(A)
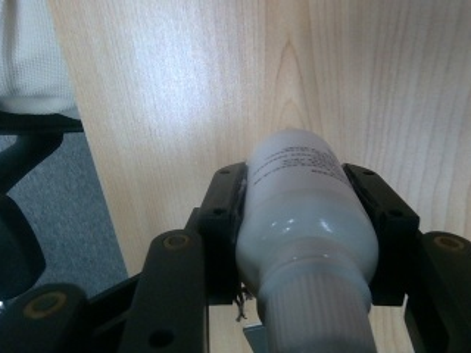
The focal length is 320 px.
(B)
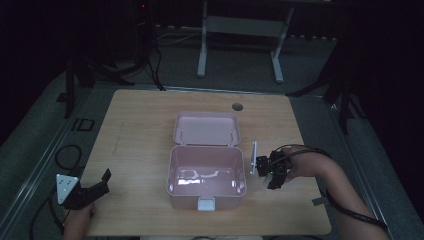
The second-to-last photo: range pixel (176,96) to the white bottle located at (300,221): 14.0 cm.
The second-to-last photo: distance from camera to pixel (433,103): 17.2 cm.
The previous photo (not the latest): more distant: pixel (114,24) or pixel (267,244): Pixel (114,24).
